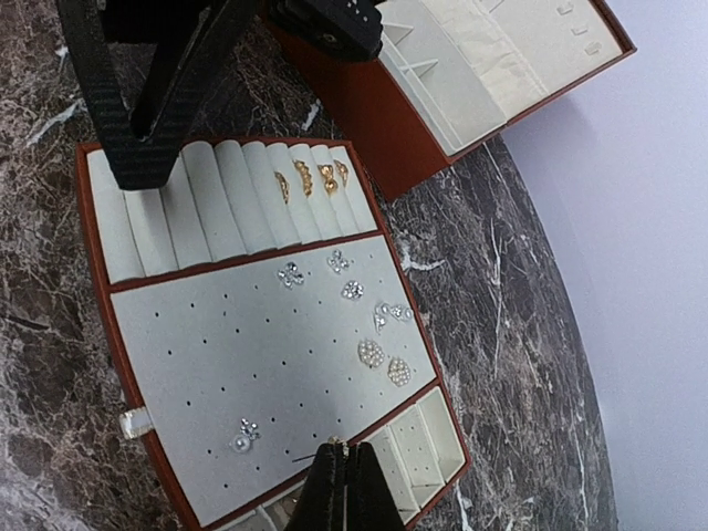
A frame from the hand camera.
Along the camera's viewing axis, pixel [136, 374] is 0.11 metres out.
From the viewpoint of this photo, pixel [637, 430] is 0.44 metres away.
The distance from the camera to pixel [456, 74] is 0.34 metres.
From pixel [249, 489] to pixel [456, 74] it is 0.38 metres.
